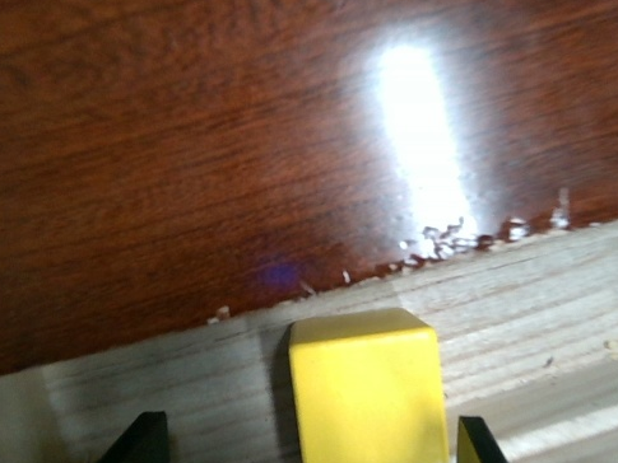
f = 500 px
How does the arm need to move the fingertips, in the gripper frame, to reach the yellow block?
right: 1.7 centimeters / up: 1.4 centimeters / forward: 0.4 centimeters
